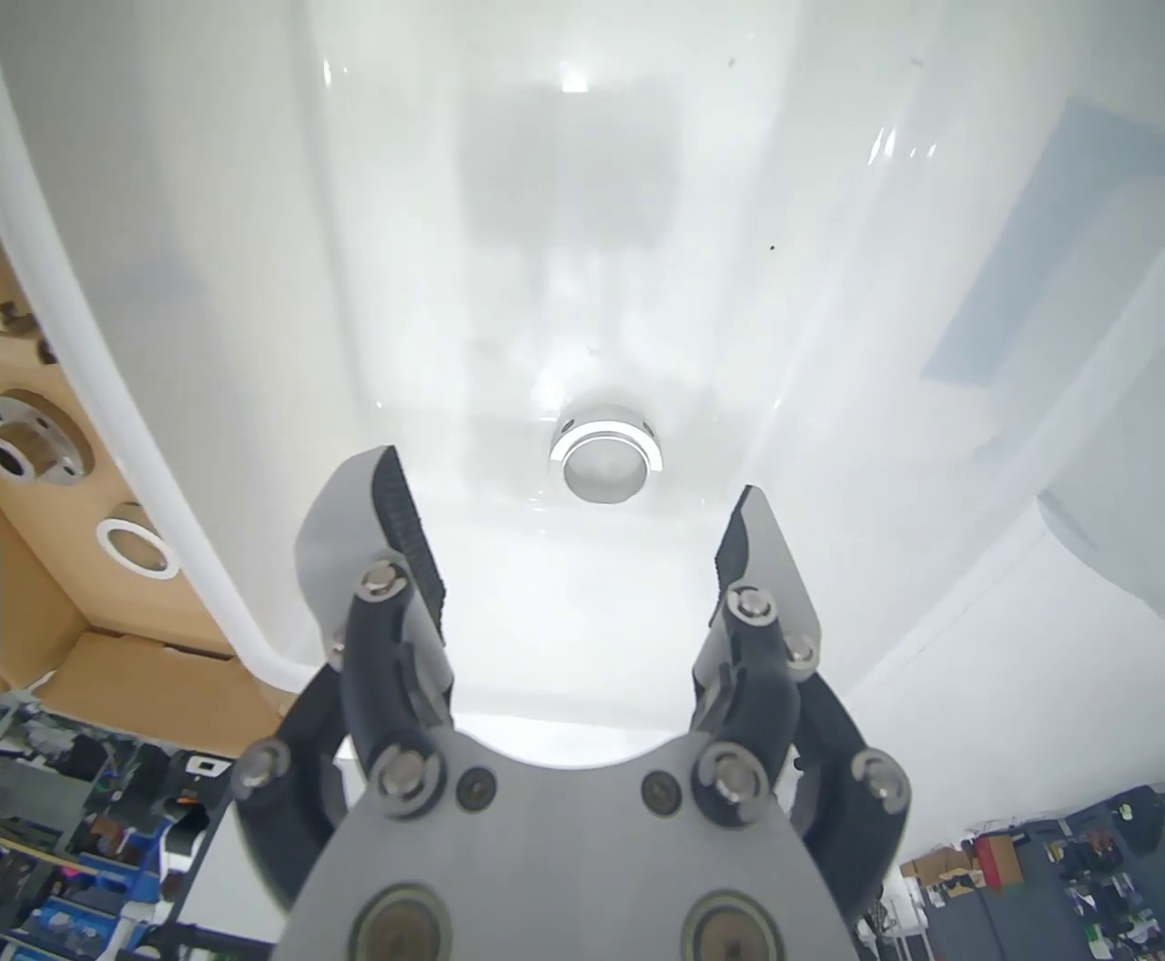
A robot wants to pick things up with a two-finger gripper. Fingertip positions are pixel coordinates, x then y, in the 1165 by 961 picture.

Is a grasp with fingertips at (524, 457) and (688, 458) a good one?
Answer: Yes

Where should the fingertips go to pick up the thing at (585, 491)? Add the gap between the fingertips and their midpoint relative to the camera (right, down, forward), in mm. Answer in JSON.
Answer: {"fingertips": [[526, 450], [685, 458]], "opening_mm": 71, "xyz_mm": [17, -14, 194]}

